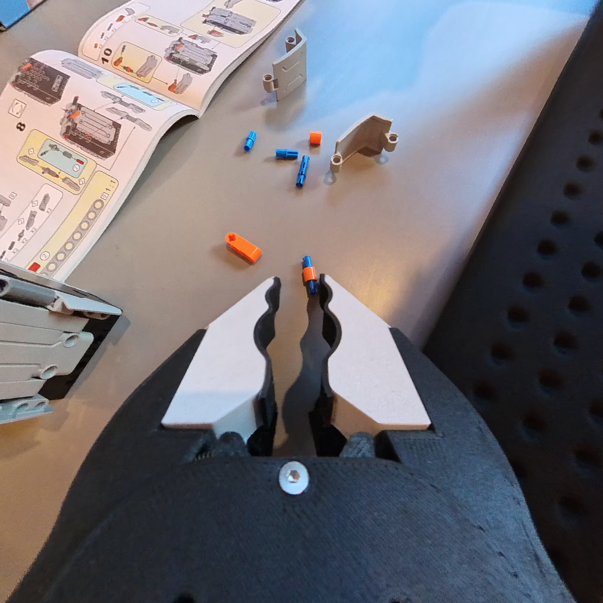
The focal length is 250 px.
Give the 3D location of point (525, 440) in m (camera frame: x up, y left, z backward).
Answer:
(-0.062, -0.100, -0.113)

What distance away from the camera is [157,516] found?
45 mm

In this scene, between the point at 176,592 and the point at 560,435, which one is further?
the point at 560,435

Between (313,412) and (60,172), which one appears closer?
(313,412)

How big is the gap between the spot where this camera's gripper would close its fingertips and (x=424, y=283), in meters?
0.076

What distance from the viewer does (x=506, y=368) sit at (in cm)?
12.1

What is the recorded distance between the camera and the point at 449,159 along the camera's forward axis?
17.7 centimetres

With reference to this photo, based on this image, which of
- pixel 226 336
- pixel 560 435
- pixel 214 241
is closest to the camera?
pixel 226 336

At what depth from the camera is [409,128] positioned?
0.184m

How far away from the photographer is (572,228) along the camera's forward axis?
0.139 meters

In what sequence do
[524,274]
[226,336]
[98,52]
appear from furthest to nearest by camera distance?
[98,52] > [524,274] > [226,336]

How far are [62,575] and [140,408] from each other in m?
0.032

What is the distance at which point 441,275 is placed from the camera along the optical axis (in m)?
0.155

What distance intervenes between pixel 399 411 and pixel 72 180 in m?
0.237

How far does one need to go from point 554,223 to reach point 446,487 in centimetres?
16.3

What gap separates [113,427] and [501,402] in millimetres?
151

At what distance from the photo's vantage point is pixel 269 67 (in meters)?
0.203

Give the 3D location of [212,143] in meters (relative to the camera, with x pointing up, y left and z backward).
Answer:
(0.115, 0.065, -0.185)

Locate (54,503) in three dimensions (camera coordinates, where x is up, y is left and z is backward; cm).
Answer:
(-10.3, 12.5, -12.9)

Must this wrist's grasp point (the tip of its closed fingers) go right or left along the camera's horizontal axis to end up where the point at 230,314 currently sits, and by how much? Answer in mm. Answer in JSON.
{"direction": "left", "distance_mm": 28}

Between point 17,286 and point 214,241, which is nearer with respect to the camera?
point 17,286

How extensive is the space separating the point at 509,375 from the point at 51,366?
217 mm

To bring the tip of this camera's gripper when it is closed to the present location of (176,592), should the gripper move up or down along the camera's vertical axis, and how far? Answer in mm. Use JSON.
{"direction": "down", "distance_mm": 58}

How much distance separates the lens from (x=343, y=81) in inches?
7.77

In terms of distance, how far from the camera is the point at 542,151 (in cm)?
15.6

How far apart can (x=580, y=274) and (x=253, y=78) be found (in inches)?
10.00

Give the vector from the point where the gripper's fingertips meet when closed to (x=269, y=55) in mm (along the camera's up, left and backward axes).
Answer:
(186, 25, -54)
